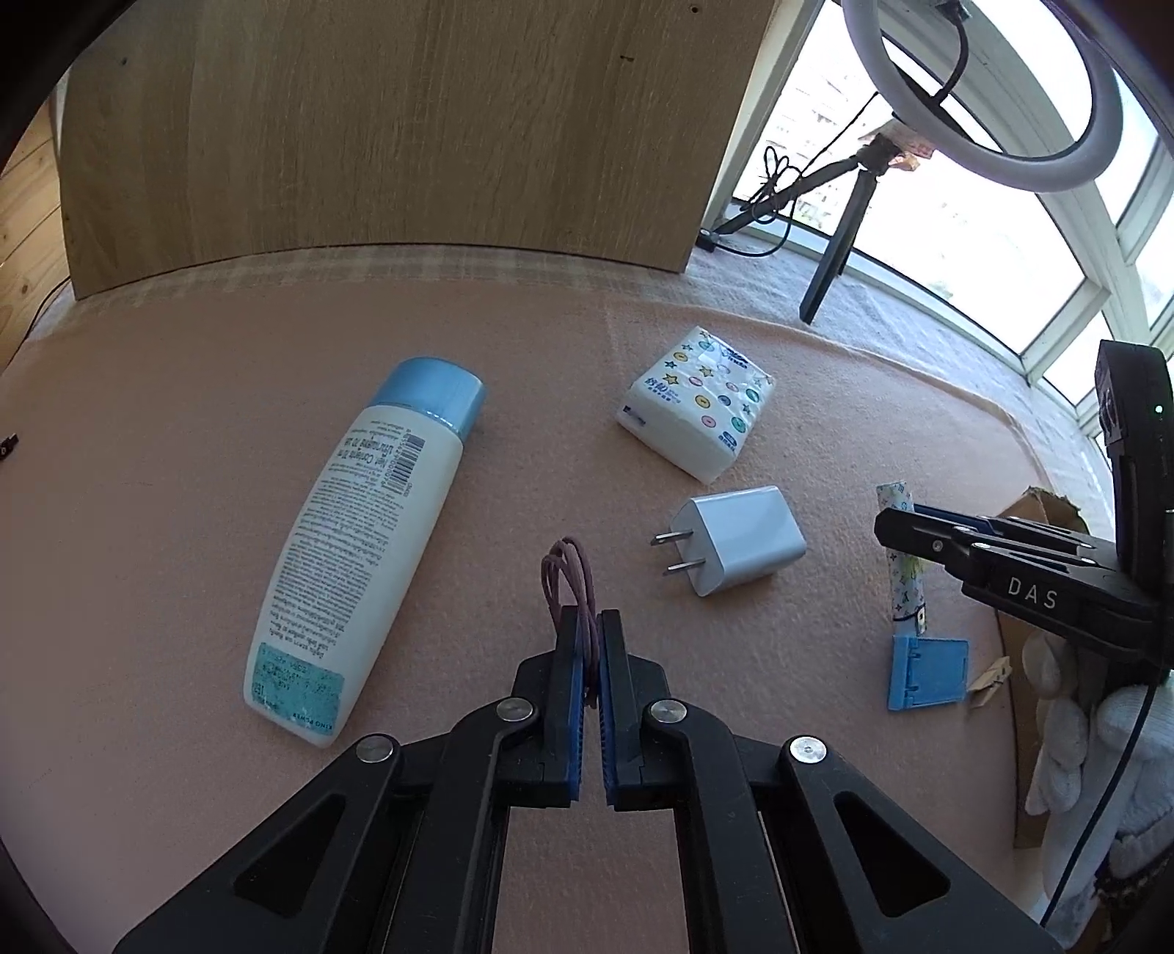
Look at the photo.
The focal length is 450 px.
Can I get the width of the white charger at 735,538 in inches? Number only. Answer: 1.4
